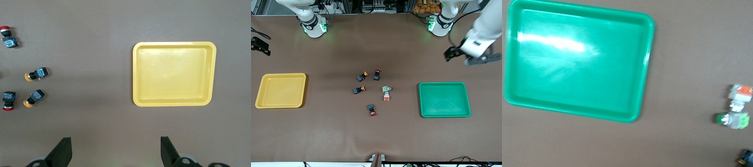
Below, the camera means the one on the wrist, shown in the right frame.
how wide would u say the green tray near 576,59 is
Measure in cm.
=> 33.7 cm
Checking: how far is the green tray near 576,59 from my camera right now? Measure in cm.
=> 54.3 cm
